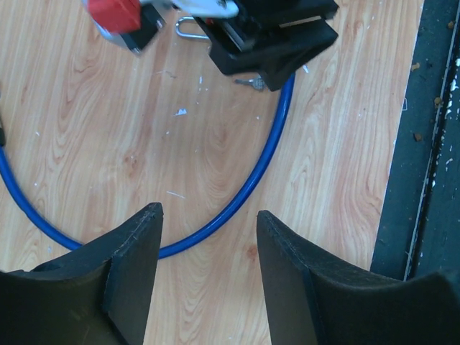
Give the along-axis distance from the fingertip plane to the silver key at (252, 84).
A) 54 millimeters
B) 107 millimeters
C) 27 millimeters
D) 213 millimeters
D
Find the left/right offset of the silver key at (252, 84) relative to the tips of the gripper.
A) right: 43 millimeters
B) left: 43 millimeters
A
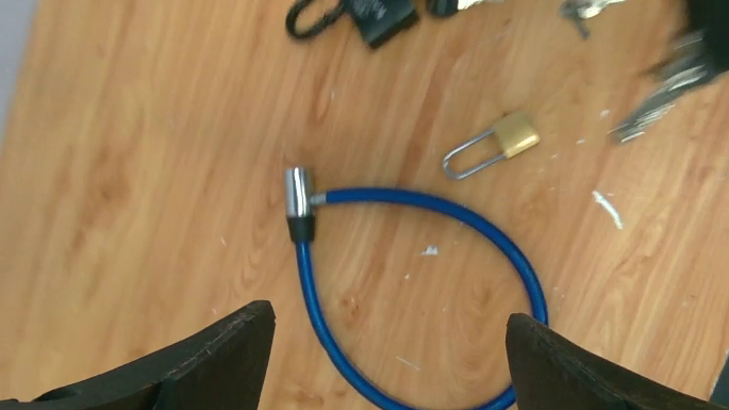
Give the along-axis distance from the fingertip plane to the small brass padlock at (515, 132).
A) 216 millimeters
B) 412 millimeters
A
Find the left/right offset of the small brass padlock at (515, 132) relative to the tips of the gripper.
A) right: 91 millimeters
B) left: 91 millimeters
A
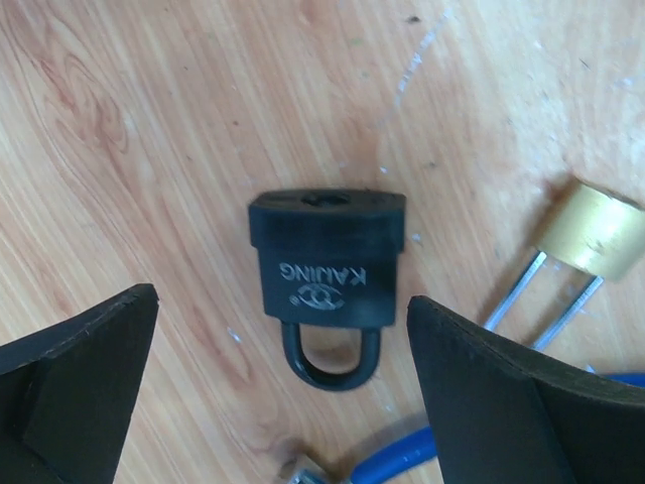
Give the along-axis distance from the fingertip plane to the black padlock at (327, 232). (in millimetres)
19 millimeters
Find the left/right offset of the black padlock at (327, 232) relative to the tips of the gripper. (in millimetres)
right: 16 millimeters
